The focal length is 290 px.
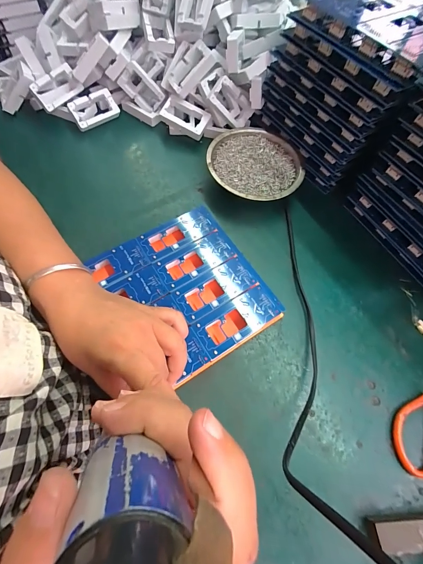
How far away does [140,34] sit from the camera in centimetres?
43.8

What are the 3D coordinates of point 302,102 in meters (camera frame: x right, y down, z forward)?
(0.117, -0.237, 0.358)

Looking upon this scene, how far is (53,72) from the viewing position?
1.284ft

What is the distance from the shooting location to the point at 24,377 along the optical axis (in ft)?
0.63

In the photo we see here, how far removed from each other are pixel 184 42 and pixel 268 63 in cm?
13.7

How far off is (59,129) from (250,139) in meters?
0.30

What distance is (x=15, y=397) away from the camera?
188 millimetres

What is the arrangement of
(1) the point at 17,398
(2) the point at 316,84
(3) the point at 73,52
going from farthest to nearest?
(3) the point at 73,52
(2) the point at 316,84
(1) the point at 17,398

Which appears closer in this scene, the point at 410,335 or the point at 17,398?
the point at 17,398

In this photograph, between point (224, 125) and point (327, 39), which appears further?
point (224, 125)

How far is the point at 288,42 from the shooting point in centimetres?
33.2

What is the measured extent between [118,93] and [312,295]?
0.43 metres

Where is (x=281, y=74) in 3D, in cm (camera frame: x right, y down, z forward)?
(9.0, -27.7, 35.7)

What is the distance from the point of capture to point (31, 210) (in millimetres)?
271

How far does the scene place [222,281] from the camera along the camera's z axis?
32.1cm

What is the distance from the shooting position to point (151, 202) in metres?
0.38

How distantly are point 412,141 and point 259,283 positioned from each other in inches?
8.34

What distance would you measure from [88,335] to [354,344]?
0.914 ft

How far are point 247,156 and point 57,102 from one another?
0.30 meters

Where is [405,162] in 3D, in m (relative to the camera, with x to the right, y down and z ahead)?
(0.207, -0.132, 0.309)

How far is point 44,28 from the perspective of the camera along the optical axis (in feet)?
1.25

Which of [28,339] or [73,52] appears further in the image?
[73,52]

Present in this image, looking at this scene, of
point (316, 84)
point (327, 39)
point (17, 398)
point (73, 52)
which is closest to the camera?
point (17, 398)
